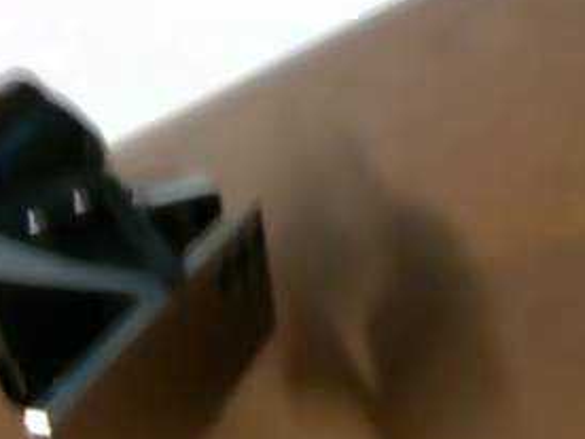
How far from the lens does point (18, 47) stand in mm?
983

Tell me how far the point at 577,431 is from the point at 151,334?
17.9 centimetres

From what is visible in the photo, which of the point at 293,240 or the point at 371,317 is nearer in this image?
the point at 371,317

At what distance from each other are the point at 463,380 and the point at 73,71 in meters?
0.787

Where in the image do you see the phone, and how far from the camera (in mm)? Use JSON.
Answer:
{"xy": [164, 361], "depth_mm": 277}

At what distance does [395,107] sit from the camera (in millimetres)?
534

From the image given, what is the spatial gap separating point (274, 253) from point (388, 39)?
22.2cm

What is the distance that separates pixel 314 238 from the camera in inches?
20.01

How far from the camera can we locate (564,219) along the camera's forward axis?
1.142ft

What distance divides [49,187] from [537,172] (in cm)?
25.1

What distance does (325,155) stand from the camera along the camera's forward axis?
0.570 metres

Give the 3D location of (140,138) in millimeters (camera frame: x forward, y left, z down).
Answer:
(930, 186, -101)

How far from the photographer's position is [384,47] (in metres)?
0.608

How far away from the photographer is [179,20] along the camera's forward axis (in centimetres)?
83.3

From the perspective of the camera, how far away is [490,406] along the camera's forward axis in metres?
0.315

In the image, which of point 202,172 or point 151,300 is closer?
point 151,300

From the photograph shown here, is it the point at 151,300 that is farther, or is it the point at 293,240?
the point at 293,240

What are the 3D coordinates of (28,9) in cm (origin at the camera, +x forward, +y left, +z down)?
(91.4, 31.0, -25.1)
